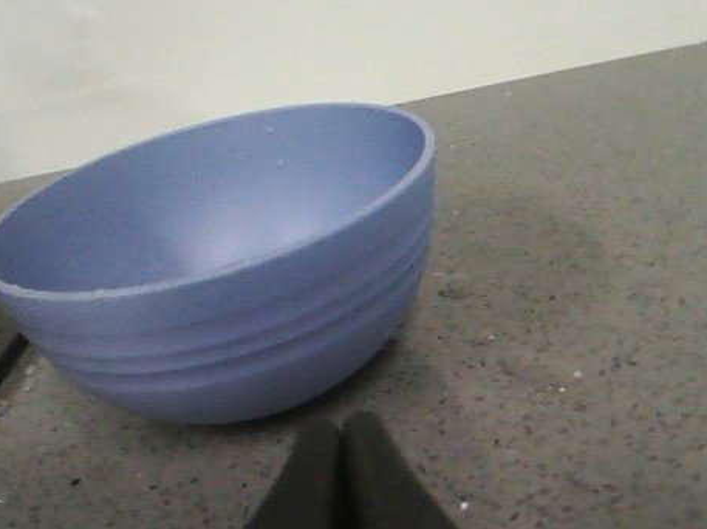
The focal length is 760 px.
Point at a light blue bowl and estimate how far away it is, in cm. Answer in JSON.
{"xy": [234, 206], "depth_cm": 32.2}
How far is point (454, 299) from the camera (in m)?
0.290
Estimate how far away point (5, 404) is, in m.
0.295
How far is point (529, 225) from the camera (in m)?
0.334
